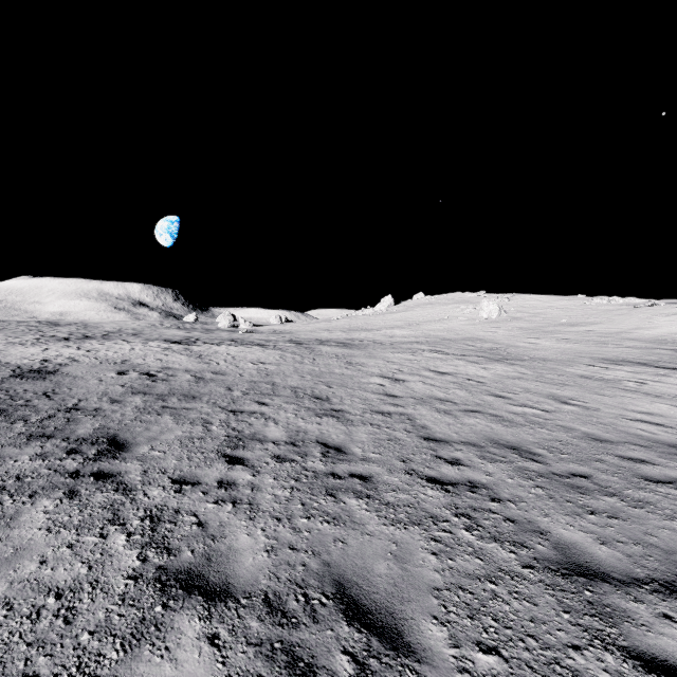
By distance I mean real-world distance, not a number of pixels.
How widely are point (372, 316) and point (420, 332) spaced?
19.9 metres

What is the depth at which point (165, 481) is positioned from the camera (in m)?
5.23

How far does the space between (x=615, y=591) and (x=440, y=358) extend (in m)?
18.0

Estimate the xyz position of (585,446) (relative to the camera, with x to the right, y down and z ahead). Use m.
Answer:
(5.66, 2.49, 7.76)

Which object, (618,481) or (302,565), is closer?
(302,565)

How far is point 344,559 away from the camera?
3719mm

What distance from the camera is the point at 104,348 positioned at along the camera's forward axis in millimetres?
22047

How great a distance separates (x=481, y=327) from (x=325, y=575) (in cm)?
3878

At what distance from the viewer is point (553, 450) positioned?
24.6 ft

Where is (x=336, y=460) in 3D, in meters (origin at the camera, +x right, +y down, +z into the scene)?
(-0.03, 2.31, 6.40)

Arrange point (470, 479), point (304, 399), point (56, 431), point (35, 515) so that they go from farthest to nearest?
point (304, 399) > point (56, 431) > point (470, 479) > point (35, 515)

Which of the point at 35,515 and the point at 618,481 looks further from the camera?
the point at 618,481

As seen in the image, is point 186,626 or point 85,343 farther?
point 85,343

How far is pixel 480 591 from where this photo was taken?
11.0 feet

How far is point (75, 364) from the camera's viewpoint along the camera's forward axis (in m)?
15.7

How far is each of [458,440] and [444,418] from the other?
1.69m

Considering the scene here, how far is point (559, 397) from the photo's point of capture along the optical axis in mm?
12359

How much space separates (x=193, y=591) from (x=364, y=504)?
2.45 meters

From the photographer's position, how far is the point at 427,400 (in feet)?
37.5

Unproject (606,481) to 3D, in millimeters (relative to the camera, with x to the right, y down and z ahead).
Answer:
(4778, 2554, 6031)

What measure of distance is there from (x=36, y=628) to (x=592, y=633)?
4.65 metres

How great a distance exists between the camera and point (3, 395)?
988 centimetres

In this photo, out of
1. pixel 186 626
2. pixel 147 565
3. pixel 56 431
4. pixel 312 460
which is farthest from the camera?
pixel 56 431
